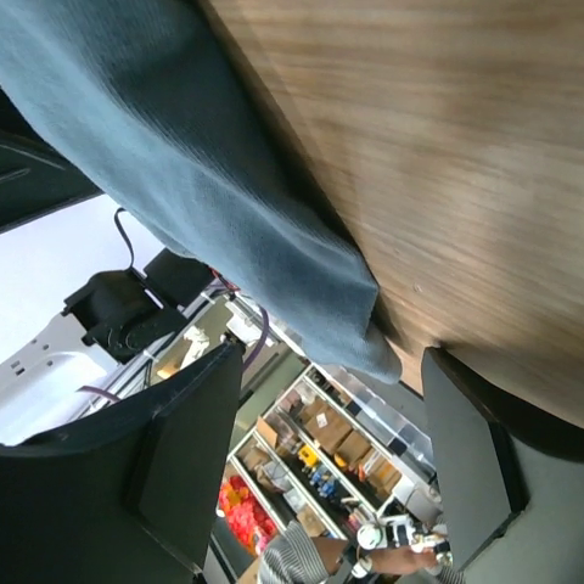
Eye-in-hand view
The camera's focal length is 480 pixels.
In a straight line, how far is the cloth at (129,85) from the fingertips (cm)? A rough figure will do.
Around 9 centimeters, I'd say.
